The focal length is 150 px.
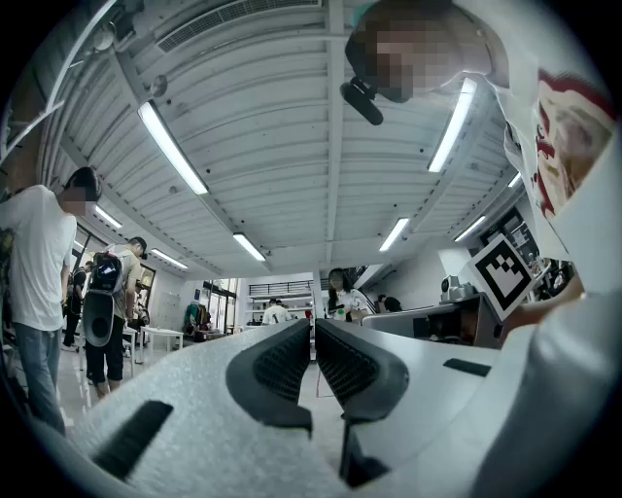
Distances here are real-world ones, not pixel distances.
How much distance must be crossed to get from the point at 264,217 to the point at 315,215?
96.9cm

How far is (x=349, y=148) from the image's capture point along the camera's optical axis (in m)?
1.65

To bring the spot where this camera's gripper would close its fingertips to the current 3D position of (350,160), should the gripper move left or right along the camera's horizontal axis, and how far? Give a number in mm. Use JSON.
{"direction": "right", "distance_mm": 511}

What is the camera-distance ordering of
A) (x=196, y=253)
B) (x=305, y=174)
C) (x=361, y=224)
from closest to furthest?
1. (x=305, y=174)
2. (x=361, y=224)
3. (x=196, y=253)

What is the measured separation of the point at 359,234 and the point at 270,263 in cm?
281.1

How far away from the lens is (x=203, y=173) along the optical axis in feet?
5.48

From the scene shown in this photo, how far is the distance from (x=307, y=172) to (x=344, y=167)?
20.79 inches

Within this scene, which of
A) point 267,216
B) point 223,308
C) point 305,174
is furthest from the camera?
point 223,308

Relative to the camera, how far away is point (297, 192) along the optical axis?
224.1 centimetres

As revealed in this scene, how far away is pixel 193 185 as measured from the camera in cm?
140.3

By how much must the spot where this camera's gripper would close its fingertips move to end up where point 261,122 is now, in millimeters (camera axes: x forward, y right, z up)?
(1156, -557, 1424)

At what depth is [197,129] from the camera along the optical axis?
114.9cm

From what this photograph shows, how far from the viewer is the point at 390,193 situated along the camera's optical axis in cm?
237.0

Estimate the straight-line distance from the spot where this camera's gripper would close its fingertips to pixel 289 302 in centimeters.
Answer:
449.2

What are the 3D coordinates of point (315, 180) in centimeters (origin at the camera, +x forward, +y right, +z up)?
(207.2, 4.7, 100.0)

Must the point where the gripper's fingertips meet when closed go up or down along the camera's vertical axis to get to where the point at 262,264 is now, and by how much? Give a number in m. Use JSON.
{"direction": "down", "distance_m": 0.443}

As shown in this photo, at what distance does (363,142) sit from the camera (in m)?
1.57

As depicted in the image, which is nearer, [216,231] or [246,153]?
[246,153]

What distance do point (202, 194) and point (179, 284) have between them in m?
5.23

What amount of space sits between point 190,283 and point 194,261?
2637 millimetres

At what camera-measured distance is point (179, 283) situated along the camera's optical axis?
4666 mm

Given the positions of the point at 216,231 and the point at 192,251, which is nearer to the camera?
the point at 216,231

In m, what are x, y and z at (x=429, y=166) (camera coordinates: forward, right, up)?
(1.486, 1.541, 1.065)

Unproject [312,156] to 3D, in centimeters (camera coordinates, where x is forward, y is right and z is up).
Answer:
(172.7, 0.3, 118.8)

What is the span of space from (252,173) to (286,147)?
0.61 metres

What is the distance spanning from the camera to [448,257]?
138.26 inches

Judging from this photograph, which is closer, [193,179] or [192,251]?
[193,179]
